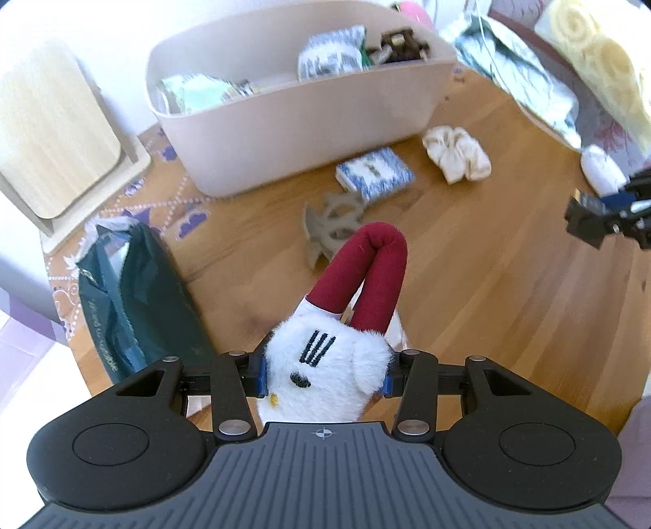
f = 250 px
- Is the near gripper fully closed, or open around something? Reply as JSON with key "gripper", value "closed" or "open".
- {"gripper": "open"}
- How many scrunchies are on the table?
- Just one.
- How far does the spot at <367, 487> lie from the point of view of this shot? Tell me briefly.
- Estimated at 3.8 cm.
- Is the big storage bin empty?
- No, it has items inside.
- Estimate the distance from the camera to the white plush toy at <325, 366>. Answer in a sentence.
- Its depth is about 10.0 cm.
